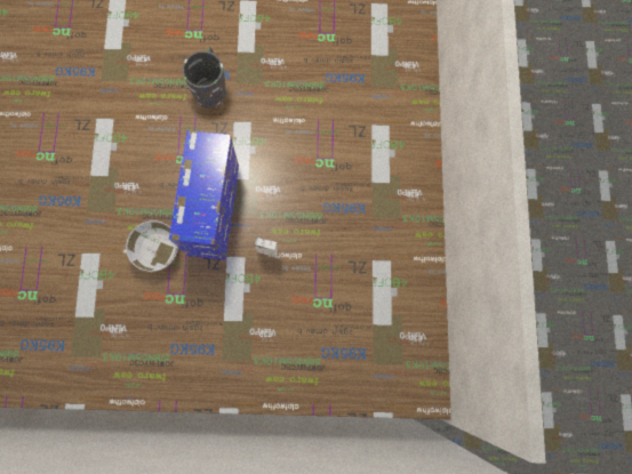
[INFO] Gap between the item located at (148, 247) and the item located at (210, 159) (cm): 1.3 cm
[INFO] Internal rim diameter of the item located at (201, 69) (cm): 8.2 cm
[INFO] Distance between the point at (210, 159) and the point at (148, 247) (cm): 27.0 cm
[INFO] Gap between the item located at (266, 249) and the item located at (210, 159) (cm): 7.0 cm
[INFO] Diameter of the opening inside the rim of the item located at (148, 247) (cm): 11.2 cm
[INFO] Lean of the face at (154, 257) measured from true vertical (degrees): 89°
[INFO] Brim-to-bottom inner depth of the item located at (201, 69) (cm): 10.2 cm
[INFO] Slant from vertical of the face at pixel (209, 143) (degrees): 90°
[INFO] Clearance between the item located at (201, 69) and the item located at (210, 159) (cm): 12.9 cm
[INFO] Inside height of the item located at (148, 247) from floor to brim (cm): 3.4 cm
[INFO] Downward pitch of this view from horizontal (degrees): 76°
